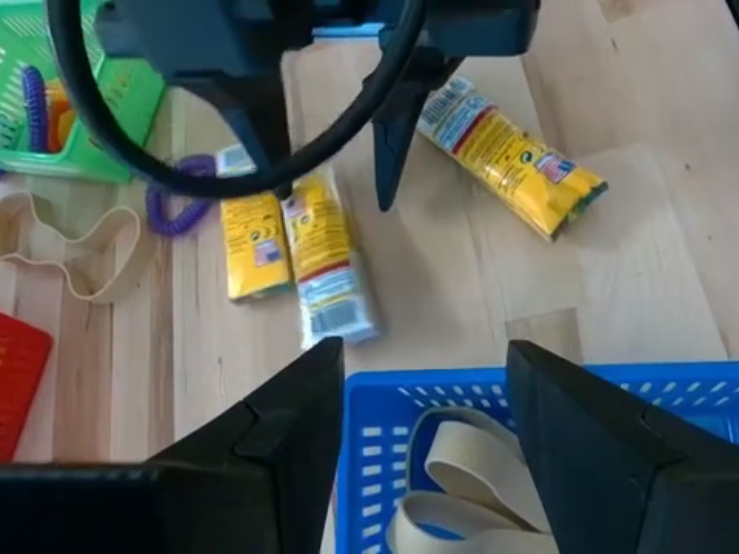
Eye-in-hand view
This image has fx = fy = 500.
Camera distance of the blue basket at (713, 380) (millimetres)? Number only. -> 149
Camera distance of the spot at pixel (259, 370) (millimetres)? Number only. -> 263
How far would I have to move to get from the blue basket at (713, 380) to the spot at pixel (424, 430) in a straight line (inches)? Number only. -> 4.3
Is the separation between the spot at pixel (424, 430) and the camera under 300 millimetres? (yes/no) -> yes
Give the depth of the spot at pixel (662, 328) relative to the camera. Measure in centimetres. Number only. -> 20.4
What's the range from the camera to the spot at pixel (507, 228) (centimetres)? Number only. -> 23.8
